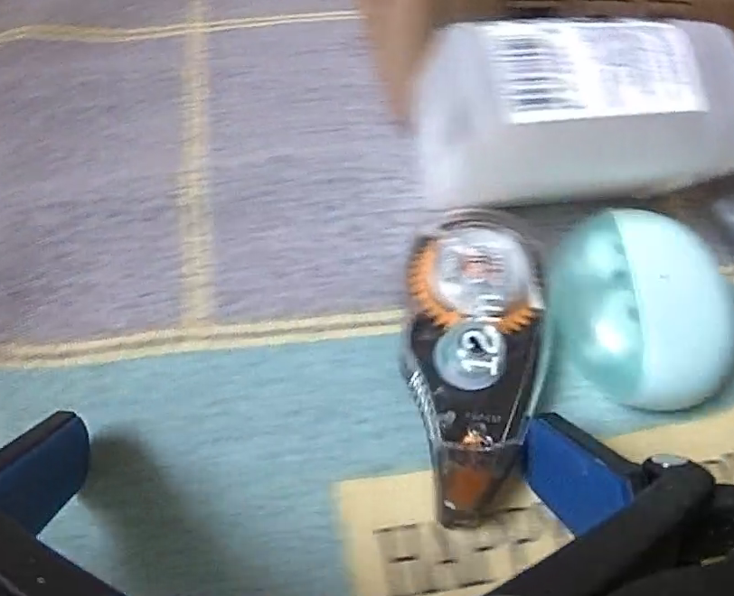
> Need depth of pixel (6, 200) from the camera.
18.8 cm
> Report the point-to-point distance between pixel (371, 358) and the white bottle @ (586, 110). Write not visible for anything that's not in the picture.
8.0 cm
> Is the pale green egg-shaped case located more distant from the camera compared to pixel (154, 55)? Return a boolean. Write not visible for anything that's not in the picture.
false
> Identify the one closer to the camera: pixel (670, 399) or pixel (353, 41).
pixel (670, 399)
